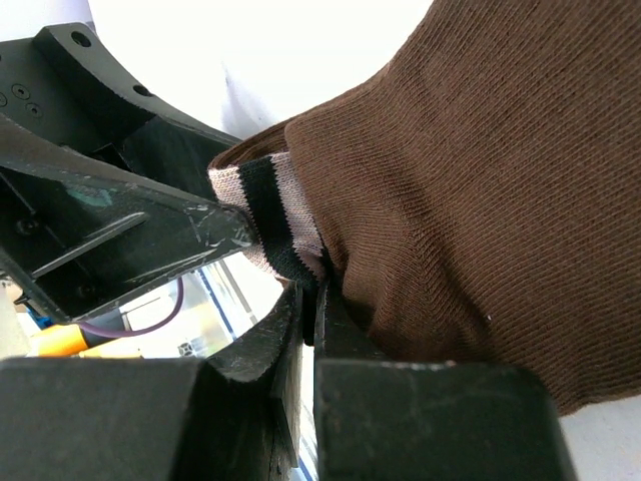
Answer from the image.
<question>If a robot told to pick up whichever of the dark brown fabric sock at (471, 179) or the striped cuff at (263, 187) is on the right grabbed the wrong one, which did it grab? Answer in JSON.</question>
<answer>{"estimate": "the striped cuff"}</answer>
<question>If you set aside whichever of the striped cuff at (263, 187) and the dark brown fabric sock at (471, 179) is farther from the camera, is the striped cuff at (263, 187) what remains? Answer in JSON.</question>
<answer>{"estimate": "no"}</answer>
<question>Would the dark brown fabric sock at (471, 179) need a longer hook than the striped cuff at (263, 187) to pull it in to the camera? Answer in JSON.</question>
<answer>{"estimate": "no"}</answer>
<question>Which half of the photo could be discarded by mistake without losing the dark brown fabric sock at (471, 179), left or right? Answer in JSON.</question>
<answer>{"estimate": "left"}</answer>
